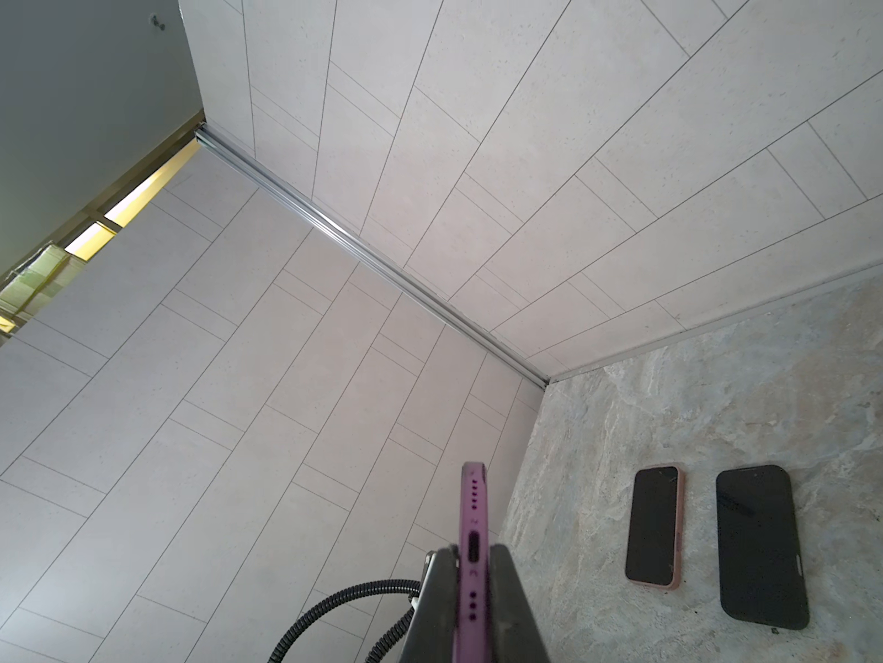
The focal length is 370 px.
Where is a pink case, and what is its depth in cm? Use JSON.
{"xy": [655, 525], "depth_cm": 49.5}
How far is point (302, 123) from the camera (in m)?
0.672
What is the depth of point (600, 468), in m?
0.650
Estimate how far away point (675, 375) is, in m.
0.616
